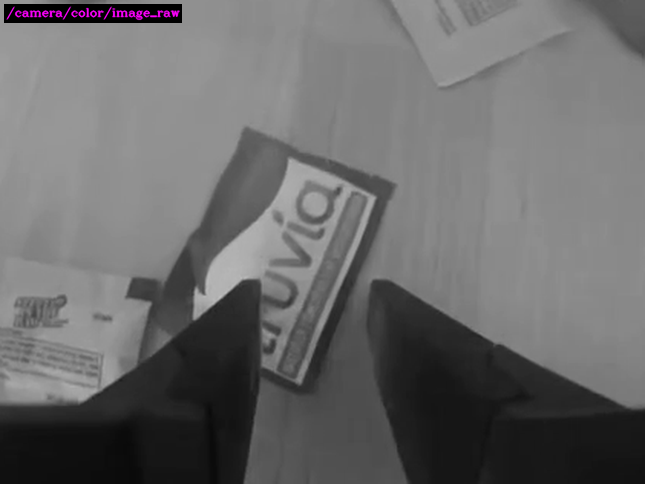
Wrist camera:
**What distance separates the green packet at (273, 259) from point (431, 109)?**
Roughly 52 millimetres.

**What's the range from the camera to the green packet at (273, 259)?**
The green packet at (273, 259) sits about 113 millimetres away.

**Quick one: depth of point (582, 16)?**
Estimated at 124 millimetres.

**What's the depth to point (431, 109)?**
It's about 121 millimetres away.

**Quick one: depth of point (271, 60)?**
It's 124 millimetres away.

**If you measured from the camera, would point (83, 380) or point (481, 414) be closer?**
That's point (481, 414).

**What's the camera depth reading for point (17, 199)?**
It's roughly 118 millimetres from the lens.

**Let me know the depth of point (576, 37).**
Point (576, 37) sits about 123 millimetres away.

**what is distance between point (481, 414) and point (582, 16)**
My estimate is 106 millimetres.

